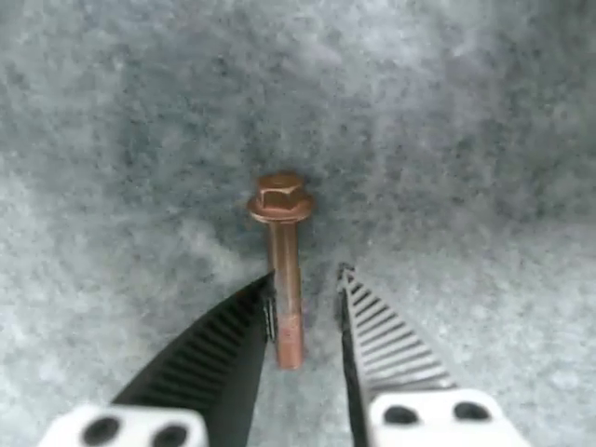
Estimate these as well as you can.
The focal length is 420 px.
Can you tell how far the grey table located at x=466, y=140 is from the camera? 12.2 cm
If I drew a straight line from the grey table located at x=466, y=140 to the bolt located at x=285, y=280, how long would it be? 6.7 cm
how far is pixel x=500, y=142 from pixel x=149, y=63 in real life 10.3 cm
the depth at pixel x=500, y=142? 12.2 cm
